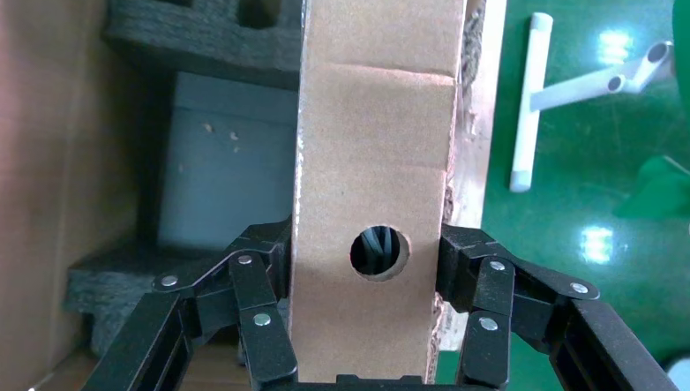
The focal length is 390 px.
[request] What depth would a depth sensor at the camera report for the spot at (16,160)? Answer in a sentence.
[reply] The photo places the spot at (16,160) at a depth of 28.7 centimeters.
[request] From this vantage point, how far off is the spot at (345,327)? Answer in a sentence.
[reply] Measured from the camera, the spot at (345,327) is 13.2 centimeters away.
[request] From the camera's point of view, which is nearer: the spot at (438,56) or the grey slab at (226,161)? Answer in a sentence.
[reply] Measured from the camera, the closer of the spot at (438,56) and the grey slab at (226,161) is the spot at (438,56).
